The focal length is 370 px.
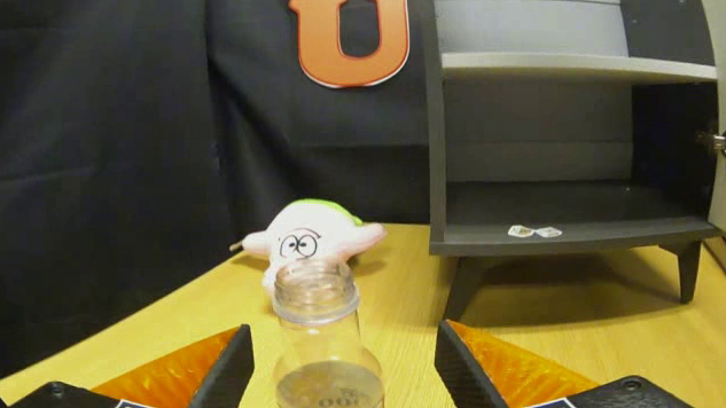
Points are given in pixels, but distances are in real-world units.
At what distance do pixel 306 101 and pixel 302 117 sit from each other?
45 millimetres

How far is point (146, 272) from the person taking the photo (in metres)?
0.79

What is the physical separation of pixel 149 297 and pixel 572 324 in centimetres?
90.6

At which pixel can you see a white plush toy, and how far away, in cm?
(311, 233), 55.7 cm

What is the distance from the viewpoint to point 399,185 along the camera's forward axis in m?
0.82

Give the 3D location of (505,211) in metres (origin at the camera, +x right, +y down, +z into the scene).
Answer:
(0.180, 0.014, 0.441)

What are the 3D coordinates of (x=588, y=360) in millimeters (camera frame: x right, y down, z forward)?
(250, 205, 318)

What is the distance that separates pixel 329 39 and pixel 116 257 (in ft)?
2.56

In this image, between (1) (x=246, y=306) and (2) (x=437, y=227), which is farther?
(1) (x=246, y=306)

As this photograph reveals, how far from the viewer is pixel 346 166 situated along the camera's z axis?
2.764ft

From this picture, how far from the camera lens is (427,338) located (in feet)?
1.36

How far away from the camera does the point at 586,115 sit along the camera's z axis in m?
0.52

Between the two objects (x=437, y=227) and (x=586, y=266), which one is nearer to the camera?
(x=437, y=227)

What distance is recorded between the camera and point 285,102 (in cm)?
84.3

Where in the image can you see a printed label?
(329,379)

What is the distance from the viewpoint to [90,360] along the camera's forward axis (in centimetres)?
32.6

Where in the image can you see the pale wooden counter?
(654, 329)

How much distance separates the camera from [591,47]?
505 millimetres

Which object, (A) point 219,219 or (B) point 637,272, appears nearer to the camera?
(B) point 637,272

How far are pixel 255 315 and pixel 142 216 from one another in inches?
19.73
